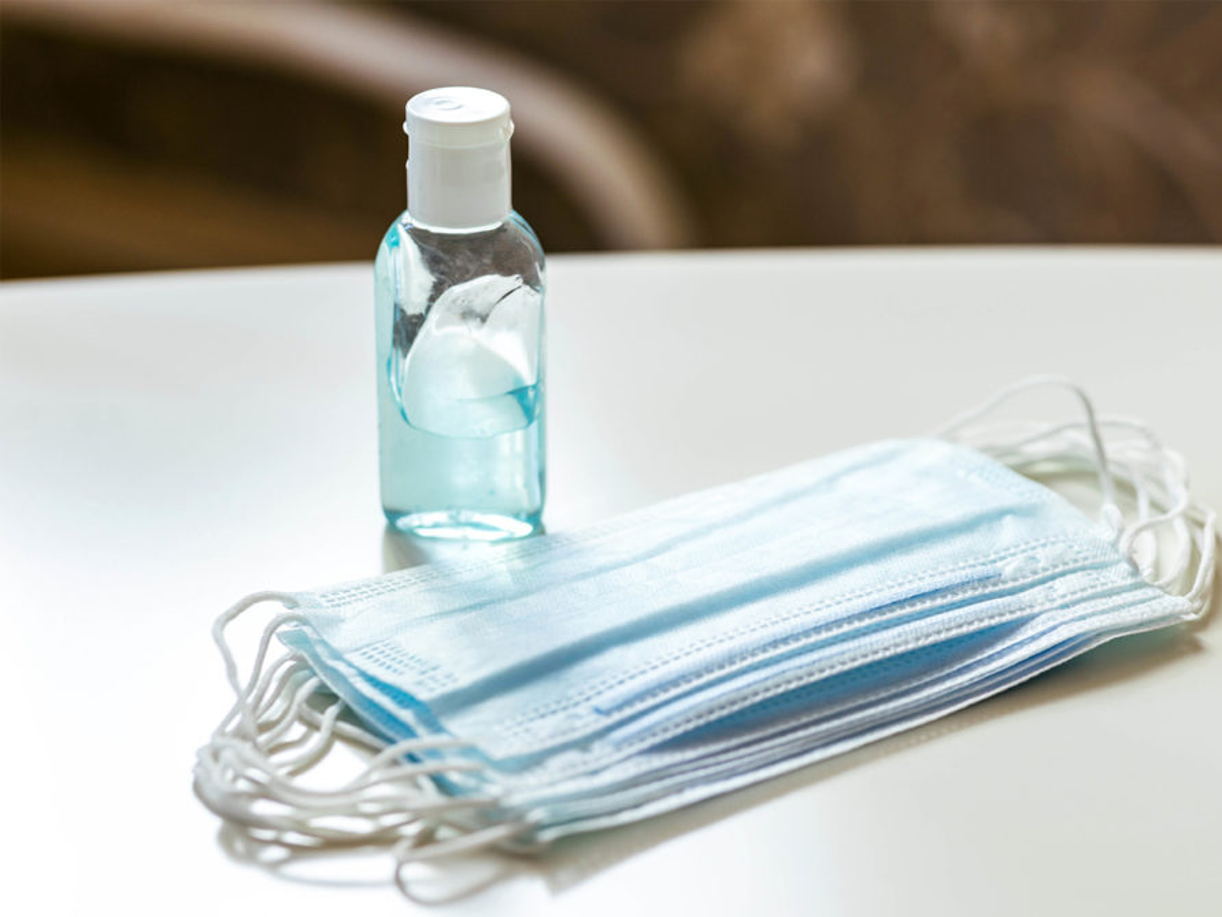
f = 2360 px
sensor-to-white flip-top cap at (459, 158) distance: 54.4 cm
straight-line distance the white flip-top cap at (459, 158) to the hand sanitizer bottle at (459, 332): 4.8 cm
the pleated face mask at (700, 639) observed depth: 52.6 cm
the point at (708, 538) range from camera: 57.7 cm
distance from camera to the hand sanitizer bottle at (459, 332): 57.2 cm
